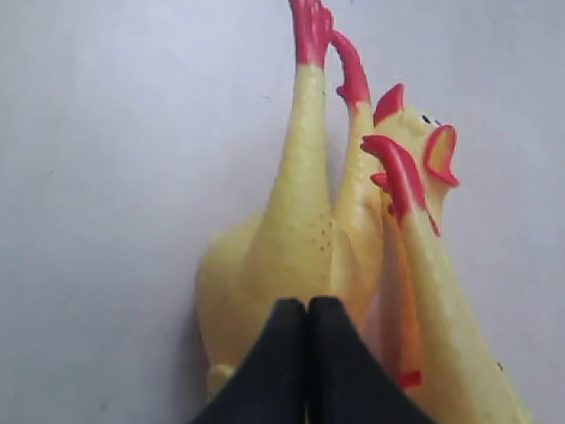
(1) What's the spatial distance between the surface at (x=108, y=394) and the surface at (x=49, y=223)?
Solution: Approximately 8.8 centimetres.
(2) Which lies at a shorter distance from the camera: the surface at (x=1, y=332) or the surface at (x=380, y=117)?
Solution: The surface at (x=1, y=332) is nearer.
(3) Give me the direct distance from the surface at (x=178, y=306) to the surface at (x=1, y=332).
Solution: I get 8.0 centimetres.
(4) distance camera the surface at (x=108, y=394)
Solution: That's 28.6 centimetres.
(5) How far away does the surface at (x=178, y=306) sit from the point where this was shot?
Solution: 30.5 centimetres, roughly.
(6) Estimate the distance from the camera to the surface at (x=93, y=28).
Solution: Estimated at 33.8 centimetres.
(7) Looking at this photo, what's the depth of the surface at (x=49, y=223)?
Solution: 30.1 centimetres from the camera.
